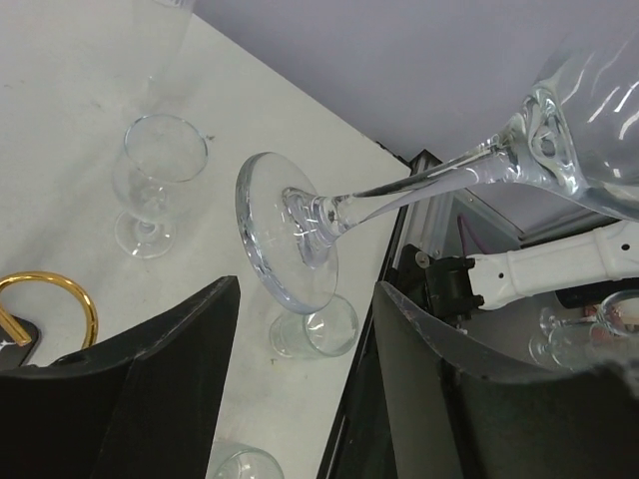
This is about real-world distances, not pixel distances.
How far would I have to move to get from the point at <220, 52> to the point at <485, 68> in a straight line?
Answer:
approx. 40.0 centimetres
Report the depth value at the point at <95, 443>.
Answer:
approx. 6.1 centimetres
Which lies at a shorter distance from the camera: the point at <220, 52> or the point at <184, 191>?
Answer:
the point at <184, 191>
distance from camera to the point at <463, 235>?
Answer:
approx. 72.3 centimetres
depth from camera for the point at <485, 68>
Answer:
approx. 57.3 centimetres
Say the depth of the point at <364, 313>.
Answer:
approx. 57.1 centimetres
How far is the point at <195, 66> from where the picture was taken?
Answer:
approx. 57.0 centimetres
